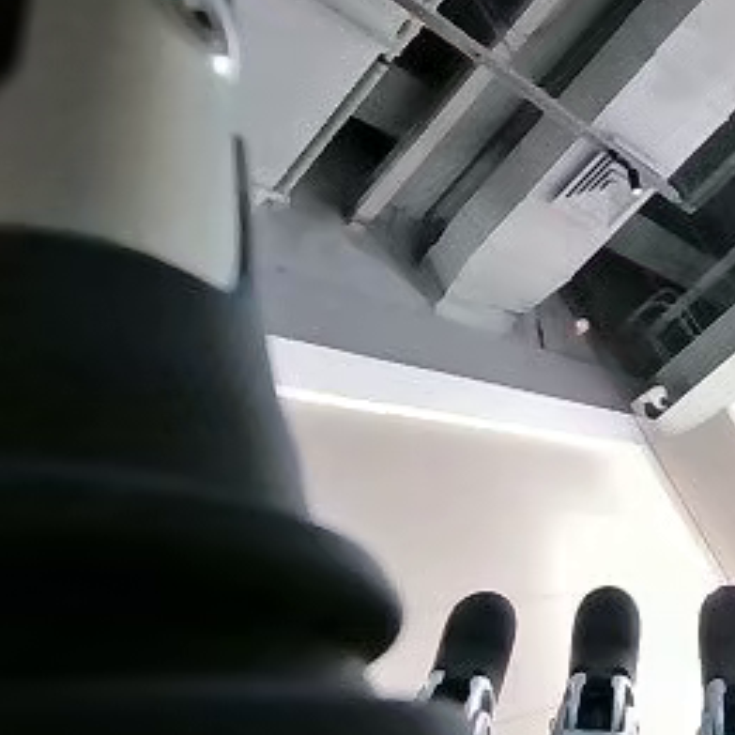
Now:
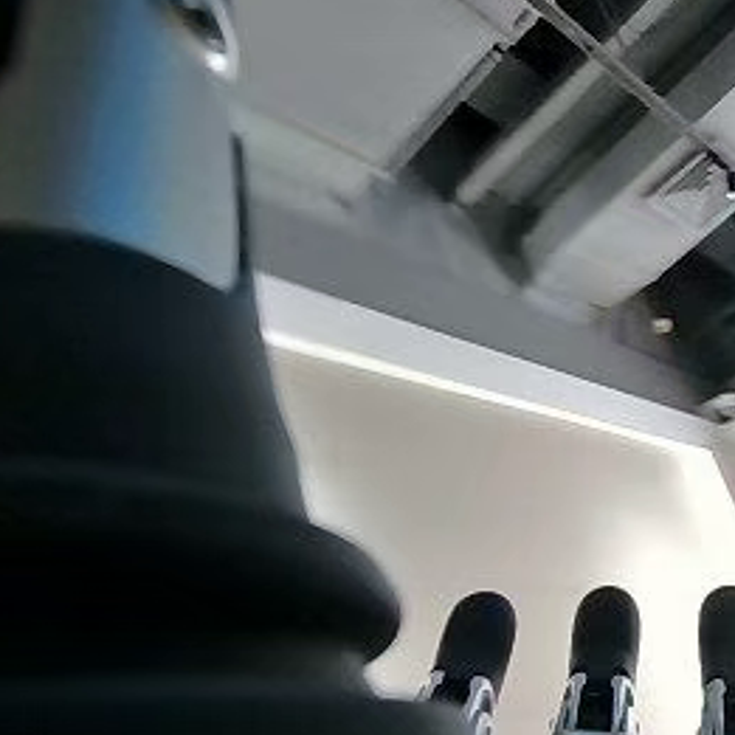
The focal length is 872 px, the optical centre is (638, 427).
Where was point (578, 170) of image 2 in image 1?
[479, 177]
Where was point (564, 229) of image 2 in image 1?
[471, 238]
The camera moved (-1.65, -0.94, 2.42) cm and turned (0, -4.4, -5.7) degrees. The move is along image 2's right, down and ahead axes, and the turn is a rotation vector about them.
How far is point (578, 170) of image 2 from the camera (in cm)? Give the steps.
Match in image 1: (479, 177)
Lens distortion: small
Corrected for the turn = (479, 177) rotated by (0, 4.4, 5.7) degrees = (572, 168)
Parallax in x = 572 - 578 = -6 px, too small to triangulate
Depth ≈ 331.3 cm
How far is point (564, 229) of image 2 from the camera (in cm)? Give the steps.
Match in image 1: (471, 238)
Lens distortion: small
Corrected for the turn = (471, 238) rotated by (0, 4.4, 5.7) degrees = (559, 228)
Parallax in x = 559 - 564 = -5 px, too small to triangulate
Depth ≈ 327.5 cm
